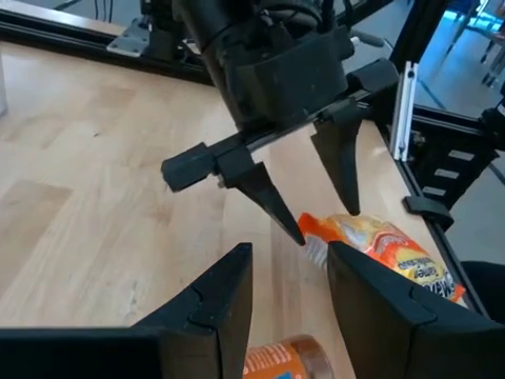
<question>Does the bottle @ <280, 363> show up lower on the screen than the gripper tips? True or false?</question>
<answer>True</answer>
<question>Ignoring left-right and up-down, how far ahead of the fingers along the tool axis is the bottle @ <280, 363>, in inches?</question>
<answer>1.9</answer>
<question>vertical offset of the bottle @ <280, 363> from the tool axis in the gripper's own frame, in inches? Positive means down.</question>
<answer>3.9</answer>
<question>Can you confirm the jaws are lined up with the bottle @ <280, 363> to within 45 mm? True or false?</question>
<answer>False</answer>
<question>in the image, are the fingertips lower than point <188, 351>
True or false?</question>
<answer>False</answer>
